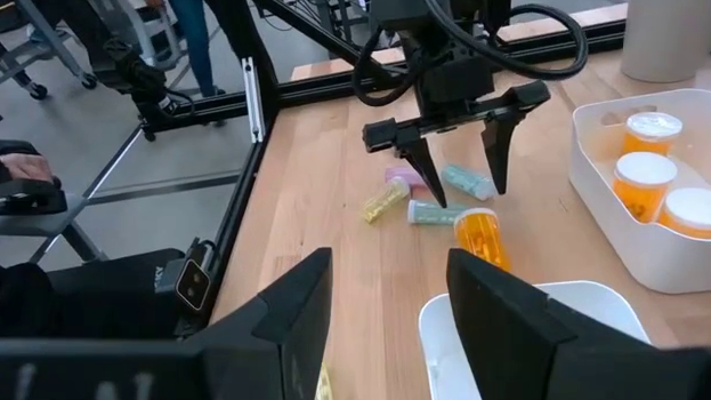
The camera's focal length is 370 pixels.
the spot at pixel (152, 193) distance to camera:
2.010 m
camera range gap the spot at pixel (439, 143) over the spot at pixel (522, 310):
0.475 m
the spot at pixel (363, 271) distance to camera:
0.405 m
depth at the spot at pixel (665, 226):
0.279 m
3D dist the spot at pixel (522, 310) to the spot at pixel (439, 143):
0.495 m
